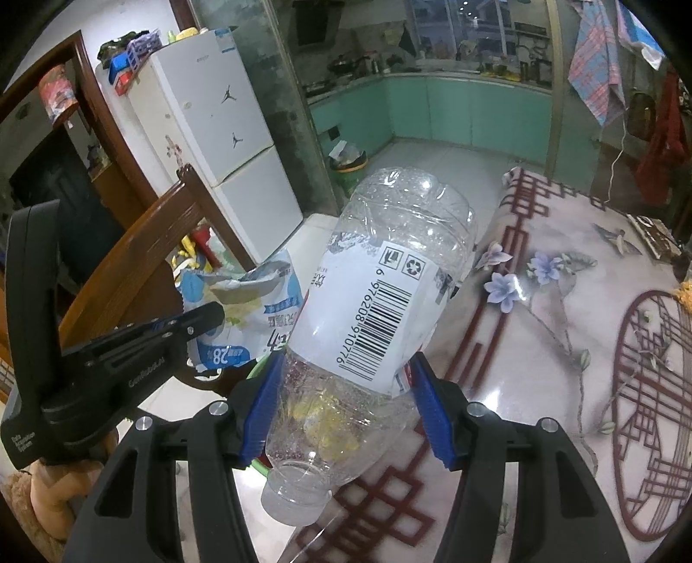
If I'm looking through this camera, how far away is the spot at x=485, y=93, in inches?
61.4 inches
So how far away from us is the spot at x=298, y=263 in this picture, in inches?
62.6 inches
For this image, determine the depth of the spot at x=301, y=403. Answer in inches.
3.9 inches
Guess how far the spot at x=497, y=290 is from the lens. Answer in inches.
12.5 inches
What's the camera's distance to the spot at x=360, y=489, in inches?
8.4 inches
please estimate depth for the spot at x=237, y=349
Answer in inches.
7.5 inches
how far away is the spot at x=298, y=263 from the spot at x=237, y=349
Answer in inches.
56.4 inches
